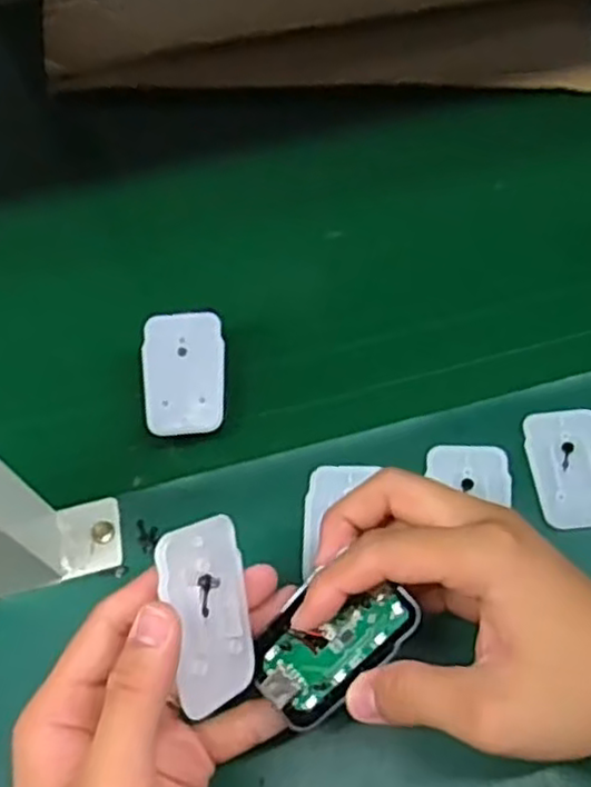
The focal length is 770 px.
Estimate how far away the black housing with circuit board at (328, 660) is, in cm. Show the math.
Endpoints: (277, 709), (405, 588)
Actual size ≈ 7.2 cm
Size in the image = √((405 - 277)² + (709 - 588)²) = 176 px
Distance from the camera = focal length × actual size / size in the image = 770 × 7.2 / 176 = 31.5 cm
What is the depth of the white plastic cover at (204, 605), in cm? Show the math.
Endpoints: (190, 524), (225, 706)
Actual size ≈ 7.1 cm
Size in the image = √((225 - 190)² + (706 - 524)²) = 185 px
Distance from the camera = focal length × actual size / size in the image = 770 × 7.1 / 185 = 29.6 cm
